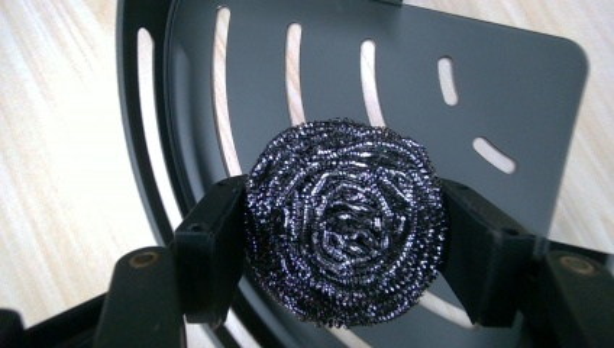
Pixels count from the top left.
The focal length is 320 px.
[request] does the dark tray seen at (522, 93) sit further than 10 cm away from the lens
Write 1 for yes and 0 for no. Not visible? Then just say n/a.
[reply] 1
